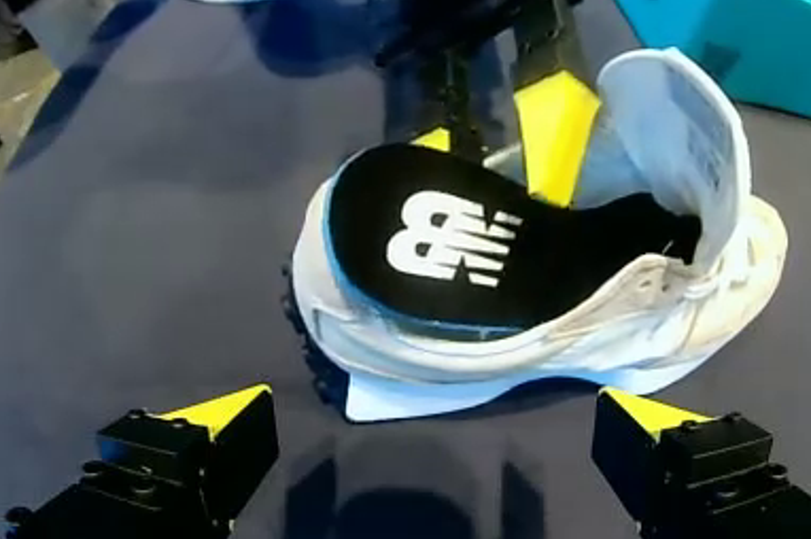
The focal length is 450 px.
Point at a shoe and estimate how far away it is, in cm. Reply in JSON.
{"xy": [453, 289], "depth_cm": 13.3}
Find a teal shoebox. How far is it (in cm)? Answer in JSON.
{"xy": [750, 9], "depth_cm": 28.0}
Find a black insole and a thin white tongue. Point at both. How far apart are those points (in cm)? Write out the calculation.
Black insole: pixel (489, 257), depth ≈ 13.9 cm
Thin white tongue: pixel (674, 119), depth ≈ 13.5 cm
Difference across the image ≈ 8.0 cm
Depth difference = 13.9 - 13.5 = 0.4 cm
Distance = √(difference across the image² + depth difference²) = √(8.0² + 0.4²) = 8.0 cm
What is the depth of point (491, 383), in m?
0.199
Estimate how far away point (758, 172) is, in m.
0.323
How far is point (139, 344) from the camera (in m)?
0.218
